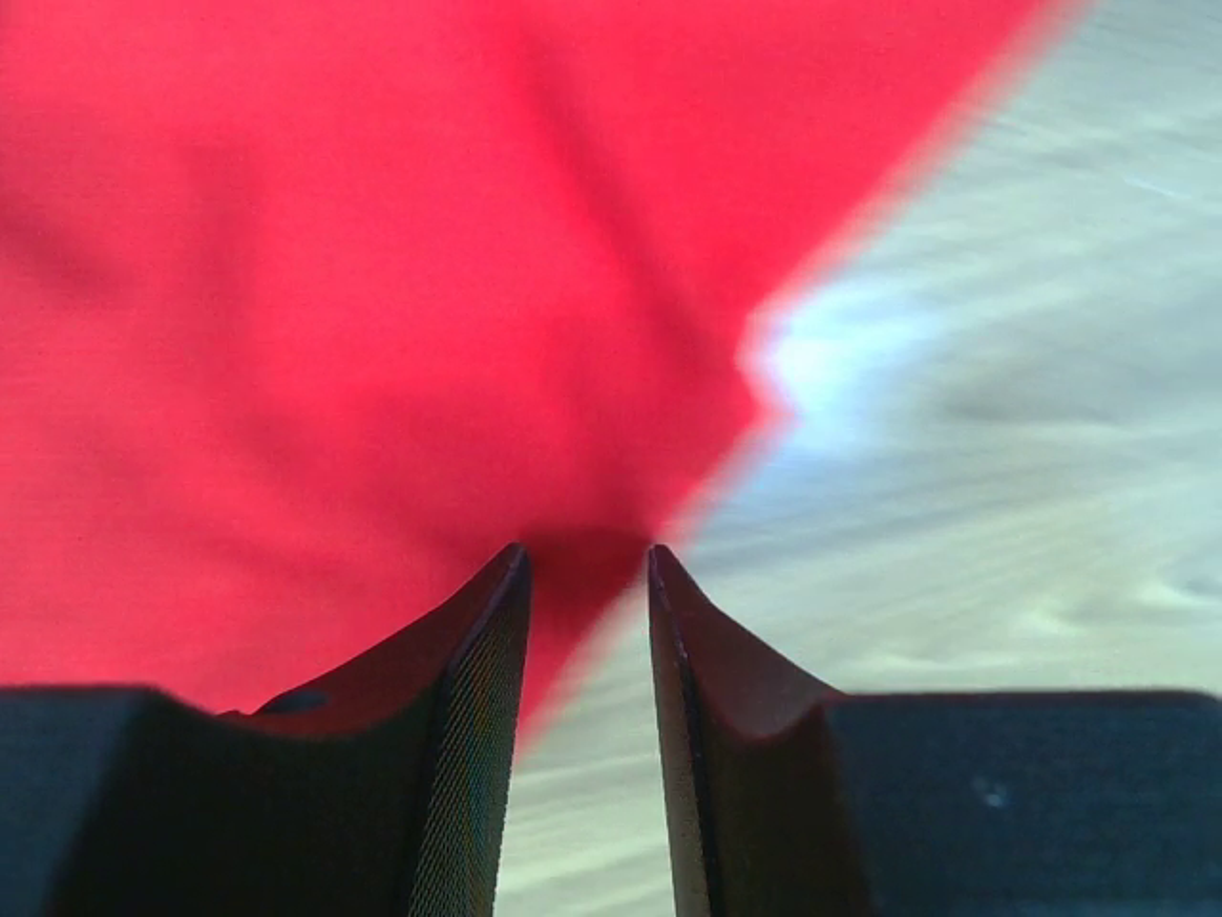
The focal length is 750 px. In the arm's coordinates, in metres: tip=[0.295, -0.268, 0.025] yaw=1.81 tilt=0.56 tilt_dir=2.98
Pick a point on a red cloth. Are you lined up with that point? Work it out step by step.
Red cloth: at (384, 285)
Where the gripper would land: (577, 545)
Error right in the image: about -0.033 m
Error up in the image: about 0.054 m
Image right, in the arm's axes = (cos(yaw), sin(yaw)) = (cos(1.81), sin(1.81)) = (-0.237, 0.972)
Image up, in the arm's axes = (-sin(yaw), cos(yaw)) = (-0.972, -0.237)
Move = error right * image right + error up * image up = -0.033 * (-0.237, 0.972) + 0.054 * (-0.972, -0.237) = (-0.045, -0.045) m
Goal = tip + move = (0.295, -0.268) + (-0.045, -0.045) = (0.250, -0.313) m
Length of the move = sqrt((-0.045)^2 + (-0.045)^2) = 0.064 m
Lined up (within 0.02 m)? 0.064 >= 0.02, so no
